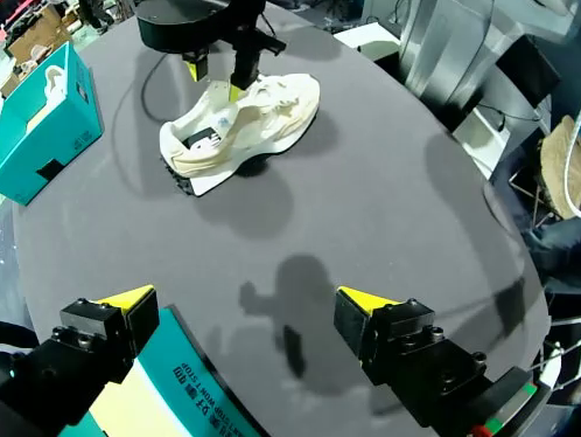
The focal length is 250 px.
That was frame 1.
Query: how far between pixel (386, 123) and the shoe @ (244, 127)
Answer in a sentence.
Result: That's roughly 27.8 cm.
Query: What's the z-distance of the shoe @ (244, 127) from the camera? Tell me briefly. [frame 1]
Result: About 31.2 cm.
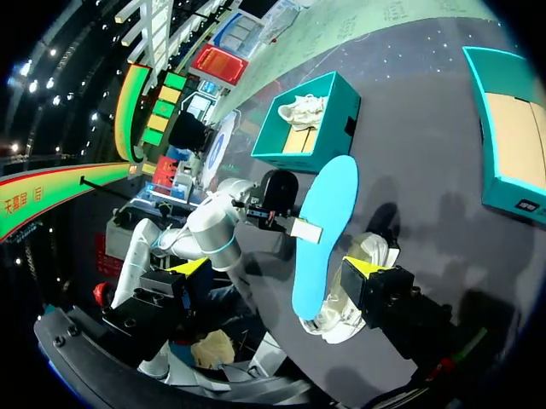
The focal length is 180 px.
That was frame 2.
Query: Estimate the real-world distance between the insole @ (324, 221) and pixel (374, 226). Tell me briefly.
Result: Around 22.8 cm, point to point.
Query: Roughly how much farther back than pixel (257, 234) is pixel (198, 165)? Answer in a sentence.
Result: The gap is 587.8 cm.
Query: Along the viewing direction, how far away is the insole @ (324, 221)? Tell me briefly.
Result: Approximately 23.6 cm.
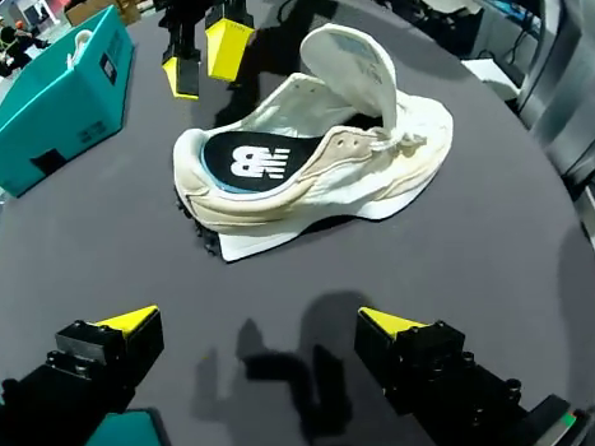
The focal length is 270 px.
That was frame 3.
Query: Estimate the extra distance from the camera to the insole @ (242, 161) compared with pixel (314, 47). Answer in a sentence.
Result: I'd say 4.3 cm.
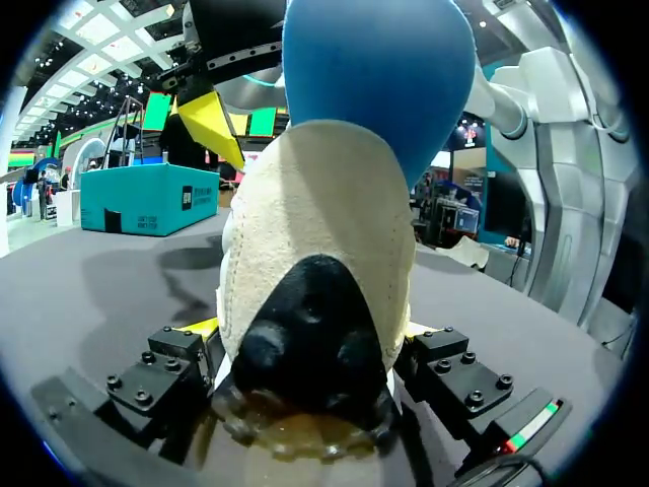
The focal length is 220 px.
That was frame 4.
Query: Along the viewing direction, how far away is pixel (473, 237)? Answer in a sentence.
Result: It's 340.6 cm away.
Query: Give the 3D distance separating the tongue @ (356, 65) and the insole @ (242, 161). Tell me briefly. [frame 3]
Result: Looks like 10.9 cm.
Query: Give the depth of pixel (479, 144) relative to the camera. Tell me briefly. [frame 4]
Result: Around 362.8 cm.
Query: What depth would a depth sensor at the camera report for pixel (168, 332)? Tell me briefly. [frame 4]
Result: Roughly 6.6 cm.
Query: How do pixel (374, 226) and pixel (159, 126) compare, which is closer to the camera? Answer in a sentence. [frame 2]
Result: That would be pixel (374, 226).
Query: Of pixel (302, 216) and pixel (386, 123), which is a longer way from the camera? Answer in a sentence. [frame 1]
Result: Pixel (386, 123) sits farther back.
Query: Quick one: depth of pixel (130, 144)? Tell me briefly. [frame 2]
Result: 558.6 cm.
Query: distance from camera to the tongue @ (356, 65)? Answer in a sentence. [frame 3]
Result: I'd say 16.1 cm.
